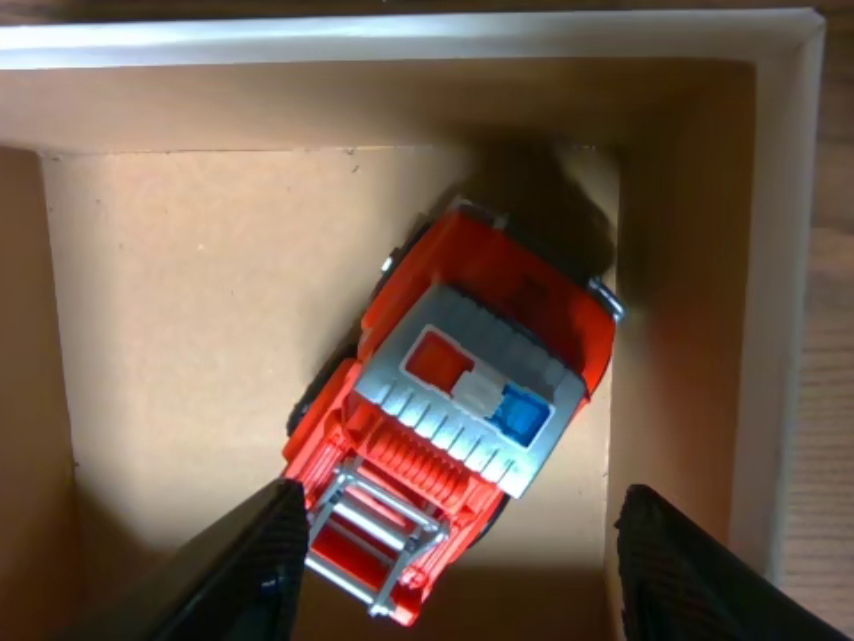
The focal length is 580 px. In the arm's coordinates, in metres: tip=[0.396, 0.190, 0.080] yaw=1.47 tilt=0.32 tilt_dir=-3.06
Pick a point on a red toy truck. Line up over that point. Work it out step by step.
Red toy truck: pixel (435, 410)
Going straight down, the gripper lands at: (461, 480)
Gap right in the picture ≈ -0.005 m
Gap up in the picture ≈ 0.016 m
Picture right, in the arm's axes = (cos(yaw), sin(yaw)) = (cos(1.47), sin(1.47)) = (0.101, 0.995)
Picture up, in the arm's axes = (-sin(yaw), cos(yaw)) = (-0.995, 0.101)
Move = gap right × picture right + gap up × picture up = -0.005 × (0.101, 0.995) + 0.016 × (-0.995, 0.101) = (-0.016, -0.003) m
Goal = tip + move = (0.396, 0.190) + (-0.016, -0.003) = (0.380, 0.187) m
Distance to move = √((-0.016)² + (-0.003)²) = 0.016 m
Lined up before the move (within 0.02 m)? 0.016 < 0.02, so yes
